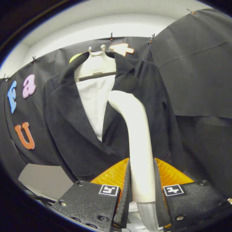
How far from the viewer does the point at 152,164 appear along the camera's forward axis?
10.3 centimetres

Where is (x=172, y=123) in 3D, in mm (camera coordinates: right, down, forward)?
(190, 30, 313)

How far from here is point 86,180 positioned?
0.893 ft

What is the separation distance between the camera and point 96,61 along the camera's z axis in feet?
0.955

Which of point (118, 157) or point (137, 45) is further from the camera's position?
point (137, 45)

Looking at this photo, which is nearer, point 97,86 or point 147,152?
point 147,152

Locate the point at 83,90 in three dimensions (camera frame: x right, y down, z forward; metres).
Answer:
(-0.097, -0.081, 0.282)

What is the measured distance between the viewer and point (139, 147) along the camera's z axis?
11.7 cm

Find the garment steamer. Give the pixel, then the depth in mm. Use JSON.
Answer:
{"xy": [138, 141], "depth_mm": 122}

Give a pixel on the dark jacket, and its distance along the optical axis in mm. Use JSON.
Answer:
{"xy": [70, 129], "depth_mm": 264}

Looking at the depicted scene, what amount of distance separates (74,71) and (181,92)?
1.804 feet

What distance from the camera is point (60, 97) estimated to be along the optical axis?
249mm

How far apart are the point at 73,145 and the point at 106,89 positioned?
0.202 metres

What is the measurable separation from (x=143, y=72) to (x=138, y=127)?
0.781ft

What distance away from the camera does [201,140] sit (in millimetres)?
410

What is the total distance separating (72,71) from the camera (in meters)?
0.270

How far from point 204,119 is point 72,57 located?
106.9 cm

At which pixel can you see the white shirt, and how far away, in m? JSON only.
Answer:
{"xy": [94, 100], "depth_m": 0.283}

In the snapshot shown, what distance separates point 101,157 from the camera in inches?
11.00

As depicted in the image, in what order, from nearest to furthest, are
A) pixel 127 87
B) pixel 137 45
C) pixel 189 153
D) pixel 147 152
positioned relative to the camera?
pixel 147 152 → pixel 127 87 → pixel 189 153 → pixel 137 45
